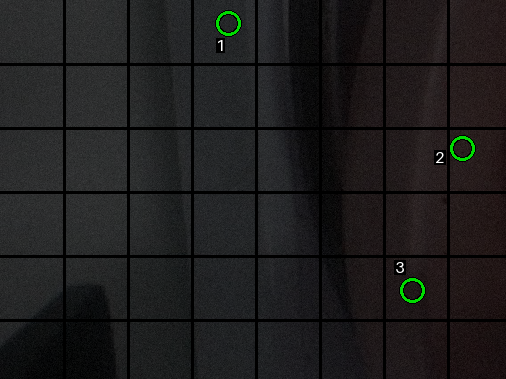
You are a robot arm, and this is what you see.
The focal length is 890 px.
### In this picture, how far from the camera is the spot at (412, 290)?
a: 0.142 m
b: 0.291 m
a

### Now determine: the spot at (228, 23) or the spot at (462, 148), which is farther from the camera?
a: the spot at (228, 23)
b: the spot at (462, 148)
b

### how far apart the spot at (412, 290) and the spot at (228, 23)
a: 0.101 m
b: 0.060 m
b

